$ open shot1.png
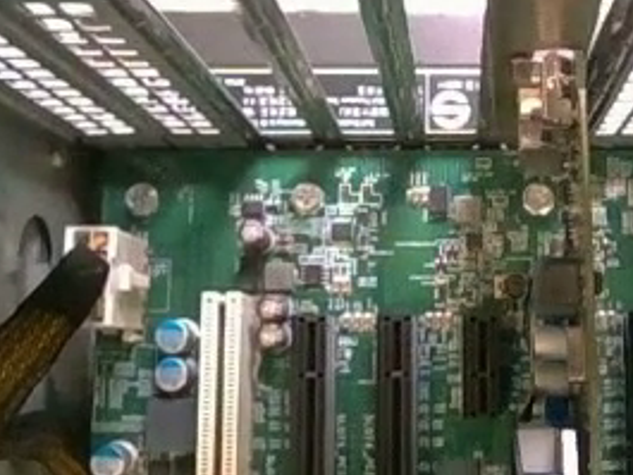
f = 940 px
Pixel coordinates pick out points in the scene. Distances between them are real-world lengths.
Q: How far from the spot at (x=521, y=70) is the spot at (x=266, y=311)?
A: 0.090m
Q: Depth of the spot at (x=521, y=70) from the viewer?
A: 0.173m
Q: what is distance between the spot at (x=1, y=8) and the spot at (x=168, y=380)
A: 0.106m
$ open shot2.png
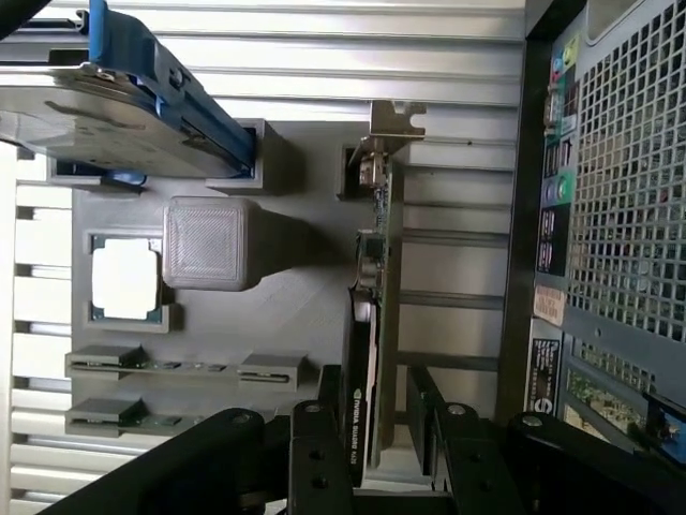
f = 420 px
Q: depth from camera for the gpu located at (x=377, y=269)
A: 0.191m
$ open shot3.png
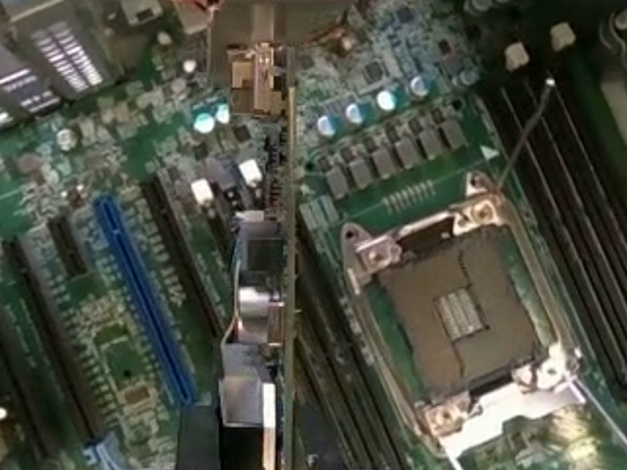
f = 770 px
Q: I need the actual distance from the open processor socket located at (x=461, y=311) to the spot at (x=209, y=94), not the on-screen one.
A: 0.136m
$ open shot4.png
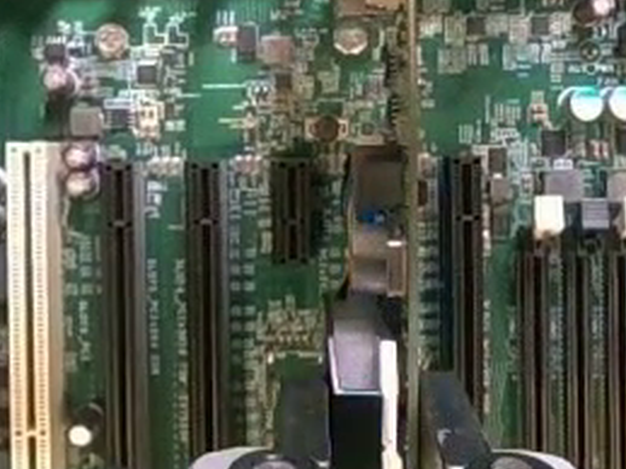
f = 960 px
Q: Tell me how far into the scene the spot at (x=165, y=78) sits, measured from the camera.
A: 0.231m
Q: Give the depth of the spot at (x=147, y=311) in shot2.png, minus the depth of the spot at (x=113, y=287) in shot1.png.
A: 0.037m
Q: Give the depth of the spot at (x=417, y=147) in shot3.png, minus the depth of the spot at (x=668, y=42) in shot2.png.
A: 0.183m
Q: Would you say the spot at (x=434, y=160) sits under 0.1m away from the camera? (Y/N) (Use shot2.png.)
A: N
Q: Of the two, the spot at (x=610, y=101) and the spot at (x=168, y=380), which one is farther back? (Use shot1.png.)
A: the spot at (x=168, y=380)
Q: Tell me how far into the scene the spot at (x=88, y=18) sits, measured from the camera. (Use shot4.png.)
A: 0.230m
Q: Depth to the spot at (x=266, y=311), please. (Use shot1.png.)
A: 0.230m
